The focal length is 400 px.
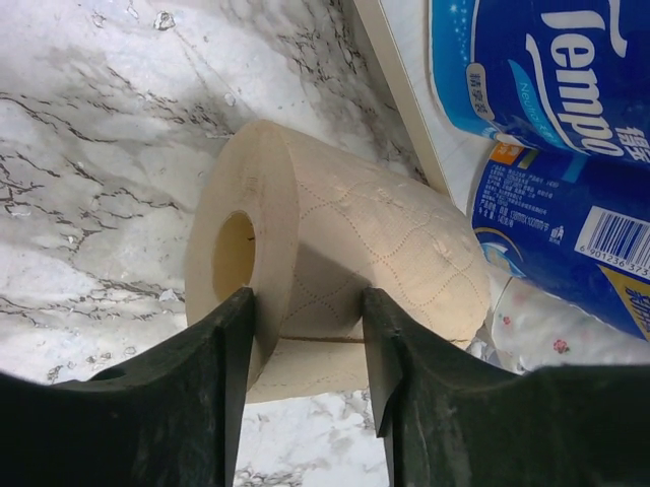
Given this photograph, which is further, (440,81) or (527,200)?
(527,200)

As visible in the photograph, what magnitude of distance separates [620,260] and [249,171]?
0.514 ft

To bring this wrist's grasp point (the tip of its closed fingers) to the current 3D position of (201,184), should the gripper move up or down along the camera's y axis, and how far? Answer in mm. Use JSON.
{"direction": "up", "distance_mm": 49}

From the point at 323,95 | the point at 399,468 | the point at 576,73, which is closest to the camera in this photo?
the point at 399,468

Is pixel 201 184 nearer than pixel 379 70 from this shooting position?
Yes

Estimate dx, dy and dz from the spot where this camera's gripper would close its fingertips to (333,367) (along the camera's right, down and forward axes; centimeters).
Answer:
(0.9, 2.8, 0.2)

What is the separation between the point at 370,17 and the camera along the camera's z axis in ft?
0.510

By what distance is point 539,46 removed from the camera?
0.397 ft

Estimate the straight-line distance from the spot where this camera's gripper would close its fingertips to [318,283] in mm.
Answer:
18

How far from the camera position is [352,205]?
0.473ft

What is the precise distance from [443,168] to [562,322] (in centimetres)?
13.5

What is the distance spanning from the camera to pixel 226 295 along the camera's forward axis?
177mm

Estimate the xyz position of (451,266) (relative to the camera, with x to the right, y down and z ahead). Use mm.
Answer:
(54, 9, 172)

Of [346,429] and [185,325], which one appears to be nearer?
[185,325]

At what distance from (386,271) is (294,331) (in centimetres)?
4.1

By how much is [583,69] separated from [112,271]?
20.8cm

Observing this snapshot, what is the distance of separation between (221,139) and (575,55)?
0.495 ft

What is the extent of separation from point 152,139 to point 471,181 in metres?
0.161

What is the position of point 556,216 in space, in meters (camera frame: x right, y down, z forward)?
(0.105, -0.013, 0.182)

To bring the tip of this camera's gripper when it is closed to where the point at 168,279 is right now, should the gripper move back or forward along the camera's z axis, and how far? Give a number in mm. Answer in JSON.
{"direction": "forward", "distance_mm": 65}

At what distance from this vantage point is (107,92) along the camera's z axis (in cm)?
16.6

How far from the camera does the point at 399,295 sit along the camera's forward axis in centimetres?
15.4

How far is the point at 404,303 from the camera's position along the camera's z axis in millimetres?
156

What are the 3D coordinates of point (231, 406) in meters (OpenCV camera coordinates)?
(-0.025, 0.043, 0.106)

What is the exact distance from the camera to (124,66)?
16.6 centimetres

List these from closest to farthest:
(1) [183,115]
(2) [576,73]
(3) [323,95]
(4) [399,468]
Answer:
(4) [399,468] → (2) [576,73] → (1) [183,115] → (3) [323,95]

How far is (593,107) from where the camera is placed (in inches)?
4.68
